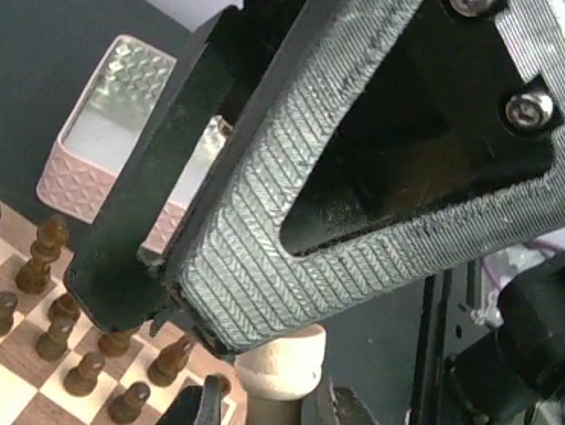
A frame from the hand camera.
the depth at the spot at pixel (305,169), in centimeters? The camera is 8 cm from the spot at pixel (305,169).
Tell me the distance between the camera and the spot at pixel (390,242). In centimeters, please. About 9 cm from the camera.
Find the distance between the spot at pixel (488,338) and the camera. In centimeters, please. That's 47 cm.
